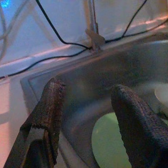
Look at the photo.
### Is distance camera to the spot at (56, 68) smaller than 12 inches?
no

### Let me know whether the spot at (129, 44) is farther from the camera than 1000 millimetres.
no

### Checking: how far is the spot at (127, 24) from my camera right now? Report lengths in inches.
20.8

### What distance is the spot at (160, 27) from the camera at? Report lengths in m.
0.556

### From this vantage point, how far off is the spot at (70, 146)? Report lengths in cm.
15.7

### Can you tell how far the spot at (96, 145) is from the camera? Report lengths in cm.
32.2

